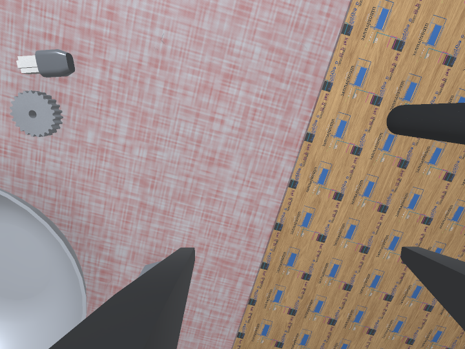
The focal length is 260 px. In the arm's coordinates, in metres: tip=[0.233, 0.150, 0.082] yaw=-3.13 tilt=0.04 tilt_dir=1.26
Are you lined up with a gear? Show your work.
Gear: at (36, 113)
Going straight down, the gripper lands at: (270, 189)
Error right in the picture ≈ -0.185 m
Error up in the picture ≈ 0.064 m
Picture right, in the arm's axes = (cos(yaw), sin(yaw)) = (cos(-3.13), sin(-3.13)) = (-1.000, -0.012)
Picture up, in the arm's axes = (-sin(yaw), cos(yaw)) = (0.012, -1.000)
Move = error right × picture right + error up × picture up = -0.185 × (-1.000, -0.012) + 0.064 × (0.012, -1.000) = (0.186, -0.062) m
Goal = tip + move = (0.233, 0.150) + (0.186, -0.062) = (0.419, 0.088) m
Distance to move = √(0.186² + (-0.062)²) = 0.196 m
Lined up (within 0.02 m)? 0.196 ≥ 0.02, so no
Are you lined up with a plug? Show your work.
Plug: at (47, 63)
Going straight down, the gripper lands at: (270, 189)
Error right in the picture ≈ -0.168 m
Error up in the picture ≈ 0.099 m
Picture right, in the arm's axes = (cos(yaw), sin(yaw)) = (cos(-3.13), sin(-3.13)) = (-1.000, -0.012)
Picture up, in the arm's axes = (-sin(yaw), cos(yaw)) = (0.012, -1.000)
Move = error right × picture right + error up × picture up = -0.168 × (-1.000, -0.012) + 0.099 × (0.012, -1.000) = (0.169, -0.097) m
Goal = tip + move = (0.233, 0.150) + (0.169, -0.097) = (0.402, 0.053) m
Distance to move = √(0.169² + (-0.097)²) = 0.195 m
Lined up (within 0.02 m)? 0.195 ≥ 0.02, so no
